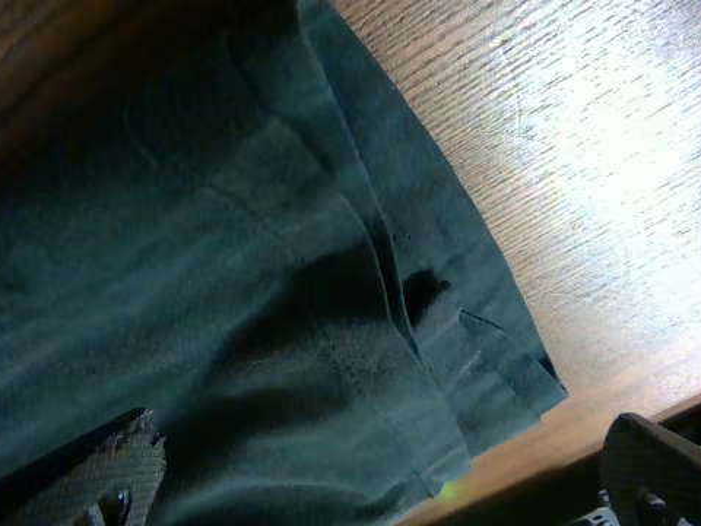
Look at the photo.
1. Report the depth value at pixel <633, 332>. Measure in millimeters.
205
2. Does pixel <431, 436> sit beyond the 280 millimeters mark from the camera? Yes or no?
No
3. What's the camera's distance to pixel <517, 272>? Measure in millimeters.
163
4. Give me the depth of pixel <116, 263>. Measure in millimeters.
124
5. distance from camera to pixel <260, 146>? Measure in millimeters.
111
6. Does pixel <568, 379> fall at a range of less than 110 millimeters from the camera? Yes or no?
No
